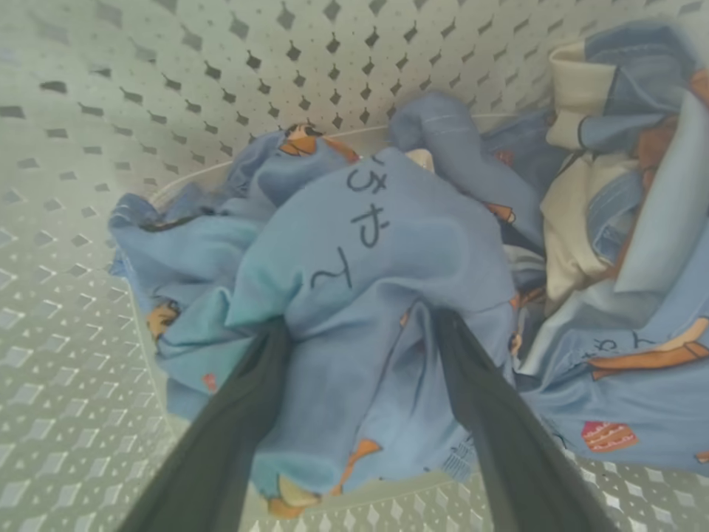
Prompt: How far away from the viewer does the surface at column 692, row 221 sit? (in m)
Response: 0.117 m

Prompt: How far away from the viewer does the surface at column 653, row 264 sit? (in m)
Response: 0.121 m

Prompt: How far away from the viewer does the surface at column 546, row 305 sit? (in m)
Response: 0.159 m

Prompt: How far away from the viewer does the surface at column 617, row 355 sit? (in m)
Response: 0.133 m

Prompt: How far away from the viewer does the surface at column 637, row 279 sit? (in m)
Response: 0.125 m

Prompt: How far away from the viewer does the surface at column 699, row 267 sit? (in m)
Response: 0.115 m

